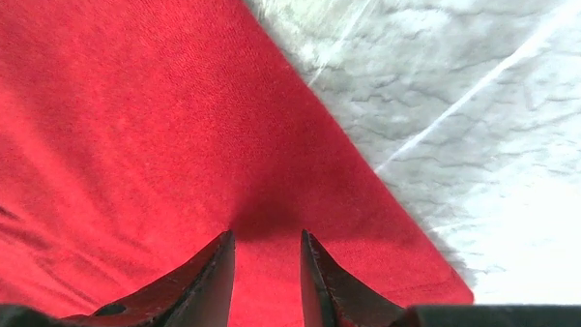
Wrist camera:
left or right from the jaws to the red cloth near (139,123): Left
depth to the red cloth: 124 mm
